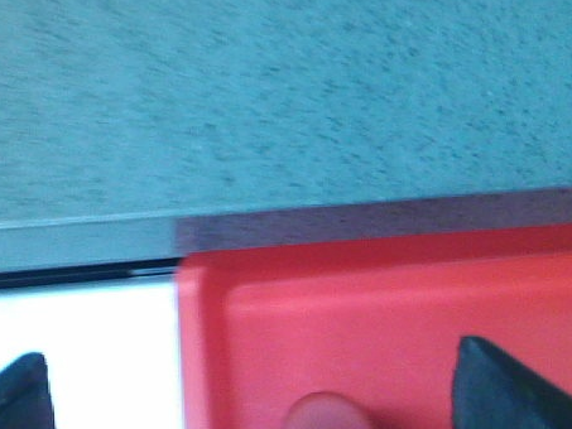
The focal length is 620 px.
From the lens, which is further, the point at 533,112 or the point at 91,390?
the point at 91,390

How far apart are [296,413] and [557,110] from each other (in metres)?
0.175

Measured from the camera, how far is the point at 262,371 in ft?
1.061

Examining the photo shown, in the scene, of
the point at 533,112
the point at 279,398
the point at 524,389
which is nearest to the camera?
the point at 524,389

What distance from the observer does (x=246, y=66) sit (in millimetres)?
299

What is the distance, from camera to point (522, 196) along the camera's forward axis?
27.6 cm

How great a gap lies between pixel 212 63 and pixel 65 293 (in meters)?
0.154

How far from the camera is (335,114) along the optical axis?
286 mm

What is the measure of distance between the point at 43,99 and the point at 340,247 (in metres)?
0.165

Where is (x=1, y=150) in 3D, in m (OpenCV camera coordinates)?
(-0.128, -0.029, 0.275)

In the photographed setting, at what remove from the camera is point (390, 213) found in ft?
0.919

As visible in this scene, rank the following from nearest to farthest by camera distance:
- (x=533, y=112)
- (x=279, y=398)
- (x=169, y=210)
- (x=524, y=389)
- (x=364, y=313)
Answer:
(x=524, y=389) < (x=169, y=210) < (x=533, y=112) < (x=279, y=398) < (x=364, y=313)

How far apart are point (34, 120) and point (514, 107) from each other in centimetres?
21.8

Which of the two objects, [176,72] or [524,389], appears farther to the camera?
[176,72]

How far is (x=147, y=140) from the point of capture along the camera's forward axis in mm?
278

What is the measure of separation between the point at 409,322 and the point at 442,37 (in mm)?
146

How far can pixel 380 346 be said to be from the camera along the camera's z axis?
0.332 metres

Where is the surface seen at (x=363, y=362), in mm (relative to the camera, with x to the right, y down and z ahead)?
(40, 78, 328)

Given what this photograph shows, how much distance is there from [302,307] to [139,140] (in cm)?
12.8

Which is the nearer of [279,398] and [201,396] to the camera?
[201,396]

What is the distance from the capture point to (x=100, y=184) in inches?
10.53

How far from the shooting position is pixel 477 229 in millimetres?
307

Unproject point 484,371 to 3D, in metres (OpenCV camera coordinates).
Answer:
(0.032, 0.026, 0.104)
